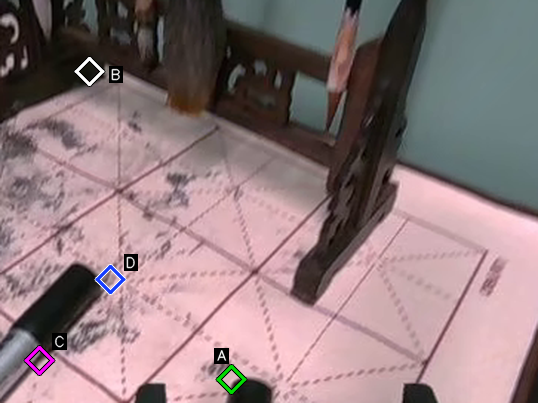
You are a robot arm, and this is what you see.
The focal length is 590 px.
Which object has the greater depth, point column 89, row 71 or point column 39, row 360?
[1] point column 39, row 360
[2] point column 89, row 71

2

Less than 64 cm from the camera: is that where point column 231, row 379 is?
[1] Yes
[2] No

1

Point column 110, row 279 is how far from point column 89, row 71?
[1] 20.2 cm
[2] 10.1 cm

1

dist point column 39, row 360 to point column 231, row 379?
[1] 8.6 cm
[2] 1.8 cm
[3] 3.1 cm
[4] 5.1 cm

1

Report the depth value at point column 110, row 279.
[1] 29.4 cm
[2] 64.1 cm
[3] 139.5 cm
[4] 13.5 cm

1

